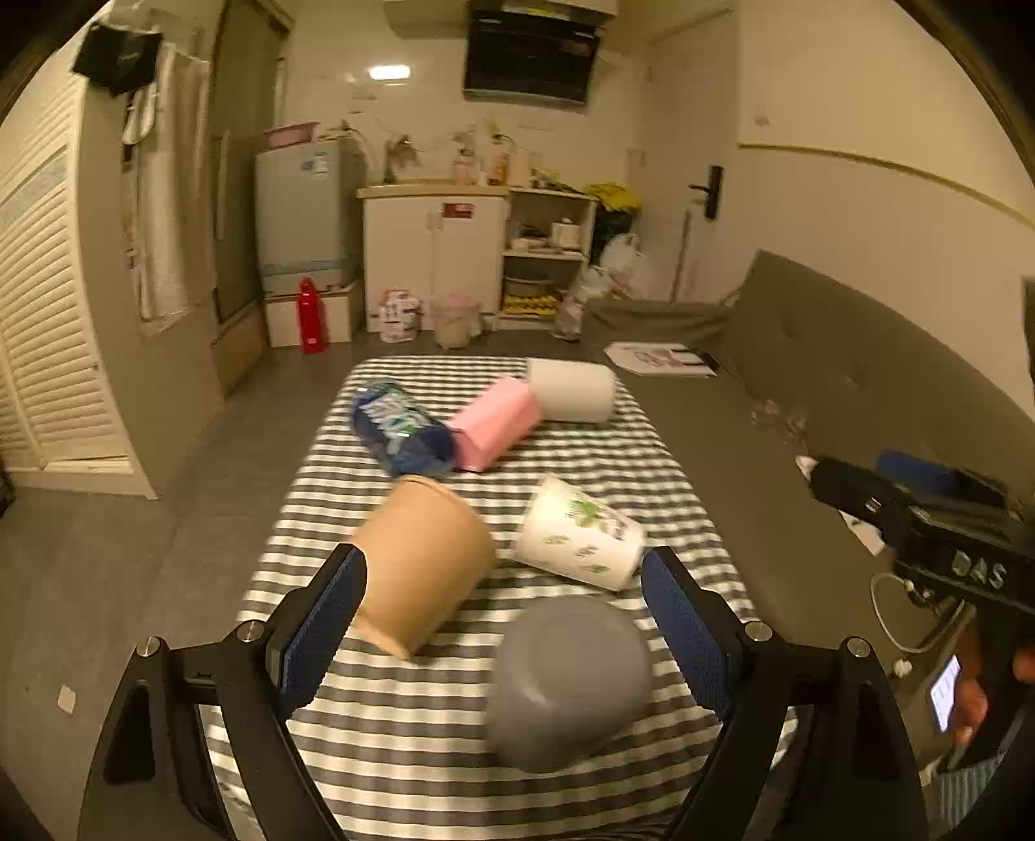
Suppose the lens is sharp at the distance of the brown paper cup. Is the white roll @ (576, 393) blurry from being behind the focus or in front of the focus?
behind the focus
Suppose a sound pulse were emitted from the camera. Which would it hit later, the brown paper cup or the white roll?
the white roll
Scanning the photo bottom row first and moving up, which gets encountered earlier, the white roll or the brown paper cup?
the brown paper cup
